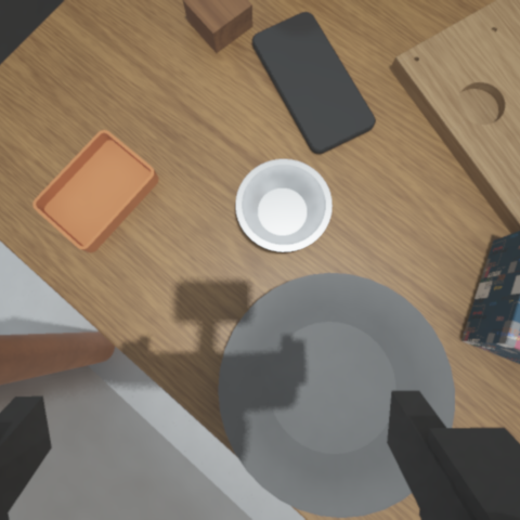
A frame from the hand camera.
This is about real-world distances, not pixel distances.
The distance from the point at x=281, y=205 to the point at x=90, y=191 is 18.3 cm.
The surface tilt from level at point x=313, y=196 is 51 deg.
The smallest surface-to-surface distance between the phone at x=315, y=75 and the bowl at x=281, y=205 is 2.9 cm.
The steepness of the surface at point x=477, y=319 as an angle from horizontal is 90 deg.
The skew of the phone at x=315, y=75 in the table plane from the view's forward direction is 26 deg.
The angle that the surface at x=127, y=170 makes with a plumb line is 90 deg.
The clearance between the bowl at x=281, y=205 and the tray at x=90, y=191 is 8.2 cm.
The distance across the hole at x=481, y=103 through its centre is 4.3 cm.
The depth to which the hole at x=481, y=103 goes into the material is 1.0 cm.
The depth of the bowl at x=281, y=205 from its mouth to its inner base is 2.1 cm.
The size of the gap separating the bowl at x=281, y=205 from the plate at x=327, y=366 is 2.4 cm.
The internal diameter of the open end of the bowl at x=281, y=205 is 7.3 cm.
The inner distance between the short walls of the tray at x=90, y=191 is 9.4 cm.
